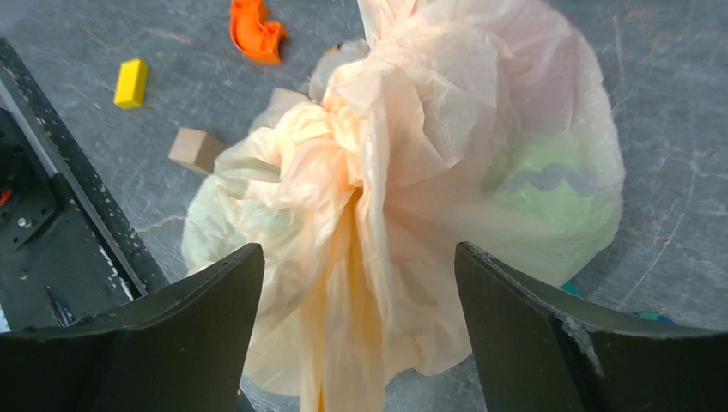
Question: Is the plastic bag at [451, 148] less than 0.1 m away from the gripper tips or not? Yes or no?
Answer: yes

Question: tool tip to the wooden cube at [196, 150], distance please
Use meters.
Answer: 0.223

